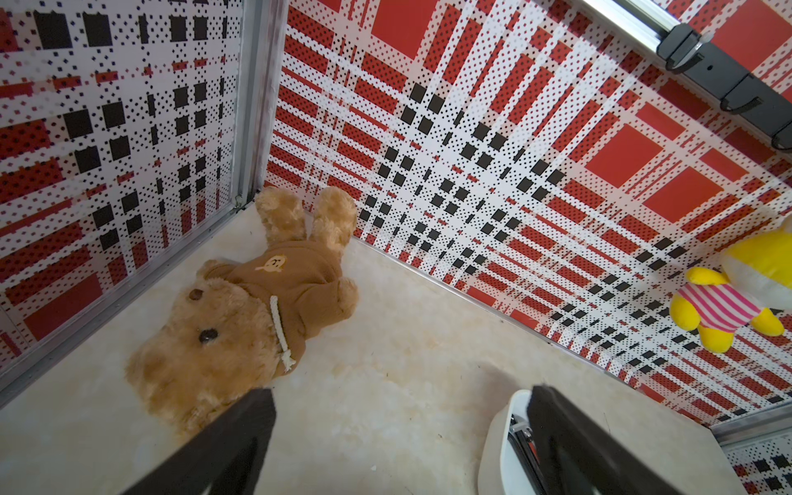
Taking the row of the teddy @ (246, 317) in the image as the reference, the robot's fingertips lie below it.
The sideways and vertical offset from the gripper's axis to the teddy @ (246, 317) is 144 millimetres to the left and 88 millimetres down.
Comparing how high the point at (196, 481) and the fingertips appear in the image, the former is lower.
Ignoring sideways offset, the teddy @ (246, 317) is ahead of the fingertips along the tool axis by 143 millimetres.
